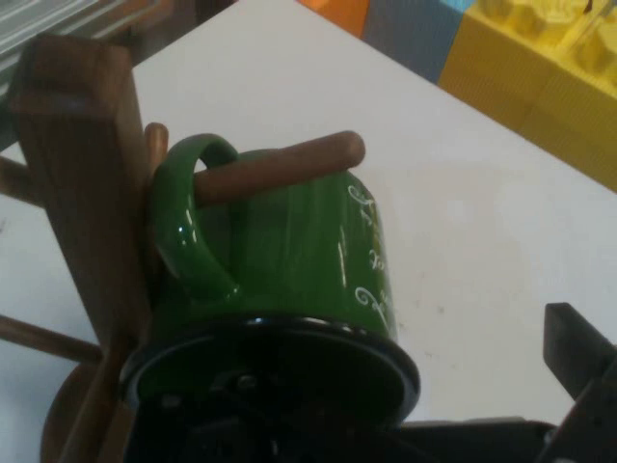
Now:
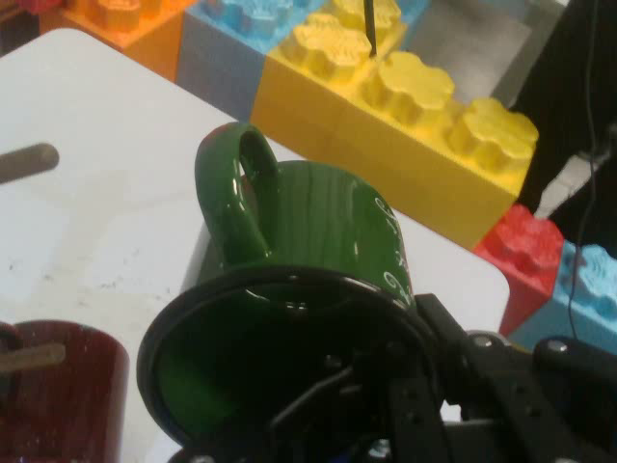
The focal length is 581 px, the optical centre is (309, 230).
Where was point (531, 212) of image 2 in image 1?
out of view
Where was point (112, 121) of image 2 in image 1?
[312, 86]
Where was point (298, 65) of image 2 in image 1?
[500, 23]
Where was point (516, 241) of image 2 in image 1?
out of view
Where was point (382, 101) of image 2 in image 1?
[600, 65]
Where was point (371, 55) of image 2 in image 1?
[586, 11]
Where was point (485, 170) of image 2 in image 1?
out of view
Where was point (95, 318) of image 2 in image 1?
hidden
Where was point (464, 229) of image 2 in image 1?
out of view
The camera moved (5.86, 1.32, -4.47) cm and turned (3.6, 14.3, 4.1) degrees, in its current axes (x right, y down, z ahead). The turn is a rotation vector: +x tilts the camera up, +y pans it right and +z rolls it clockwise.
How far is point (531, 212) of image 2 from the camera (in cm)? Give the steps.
In image 1: out of view, so can't triangulate
Estimated depth ~ 118.5 cm
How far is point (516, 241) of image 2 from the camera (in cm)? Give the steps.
In image 1: out of view, so can't triangulate
Estimated depth ~ 110.1 cm
